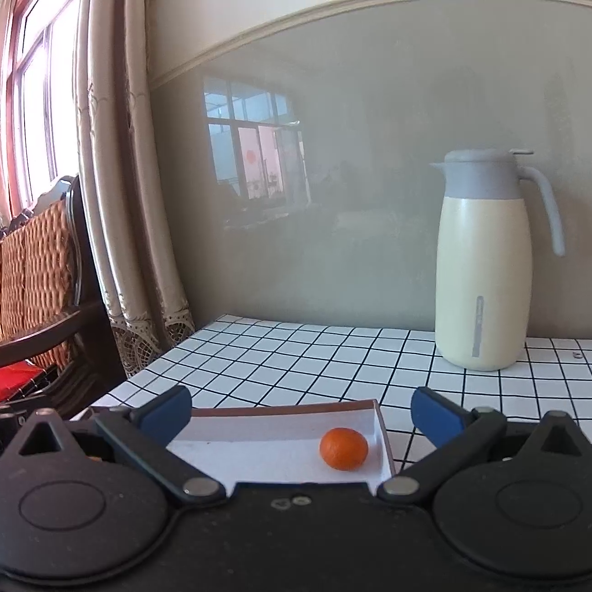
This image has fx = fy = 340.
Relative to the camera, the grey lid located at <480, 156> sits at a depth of 31.4cm.
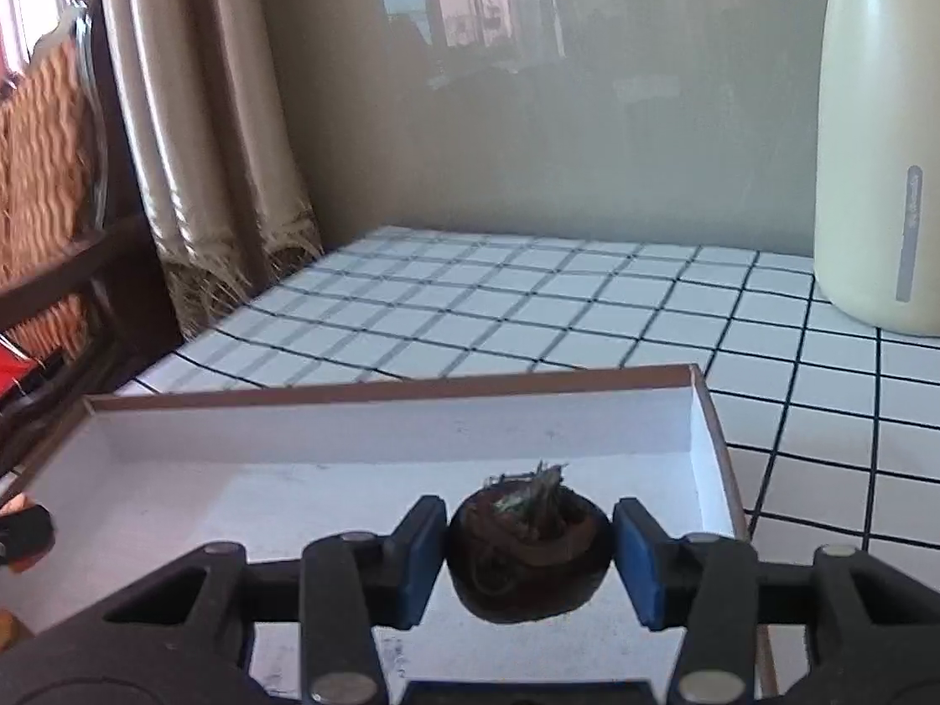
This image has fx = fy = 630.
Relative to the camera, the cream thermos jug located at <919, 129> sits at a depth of 27.0cm.
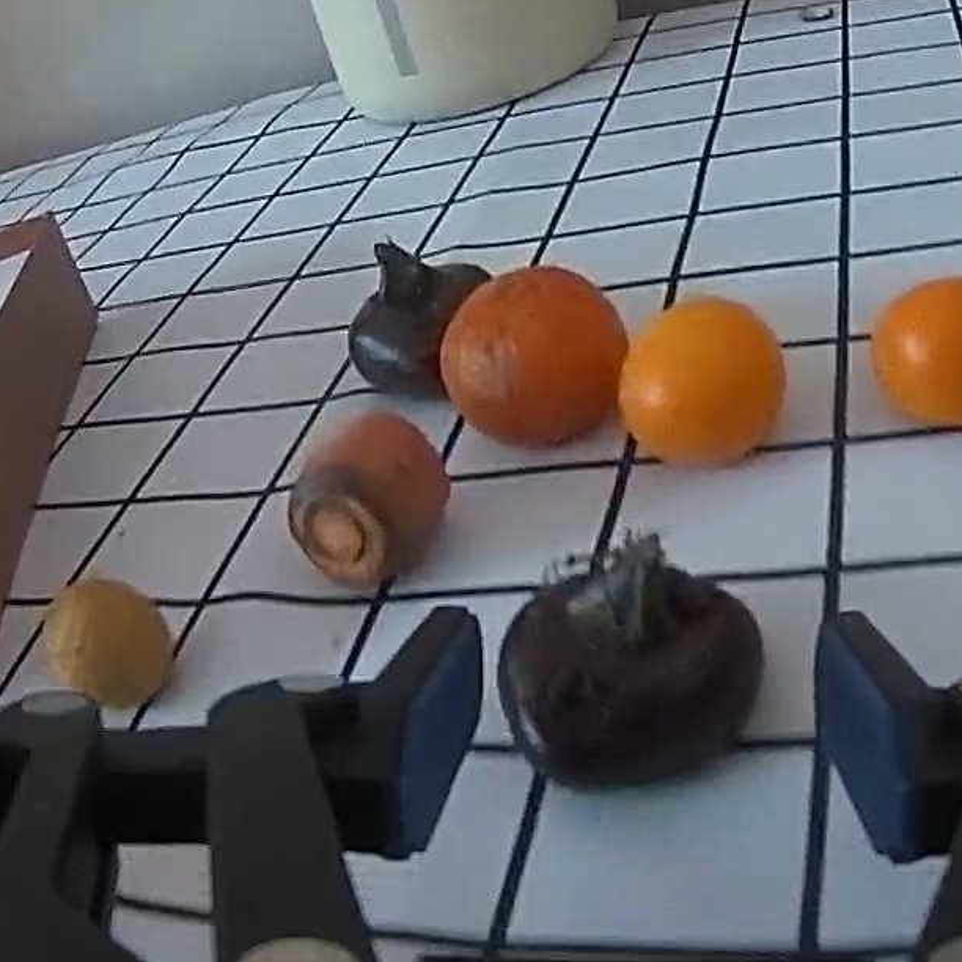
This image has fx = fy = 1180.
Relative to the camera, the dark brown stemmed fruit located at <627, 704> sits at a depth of 17.5cm.
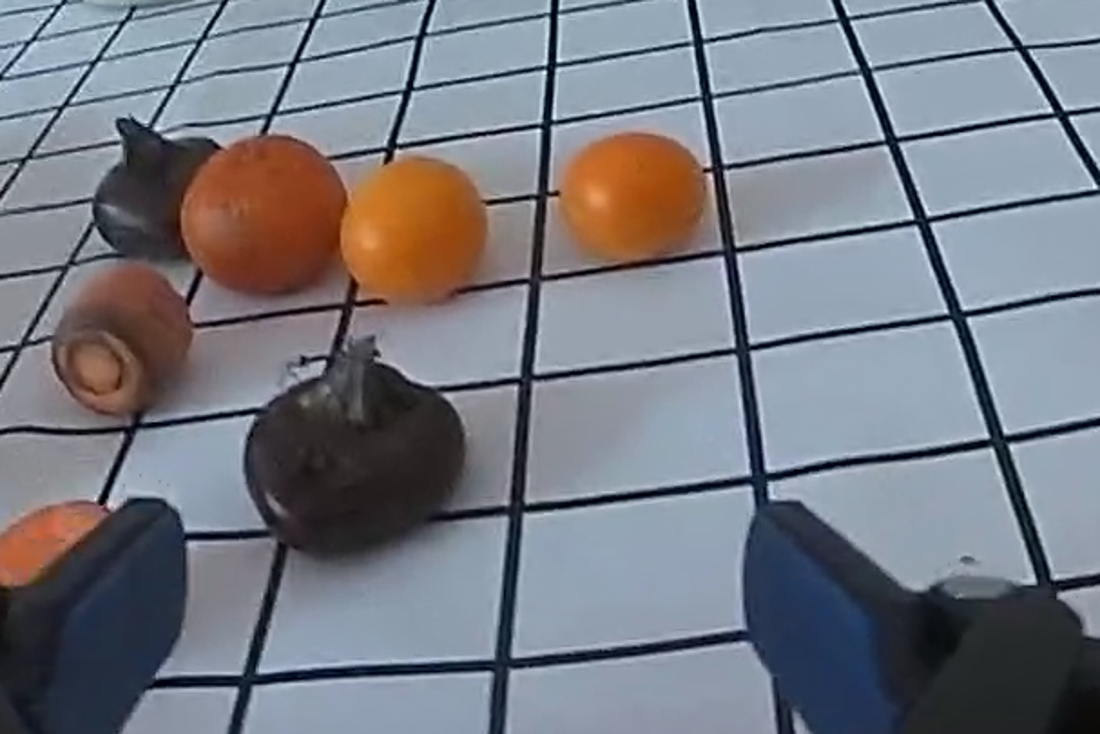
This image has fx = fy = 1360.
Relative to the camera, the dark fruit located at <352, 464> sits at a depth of 25.2cm.
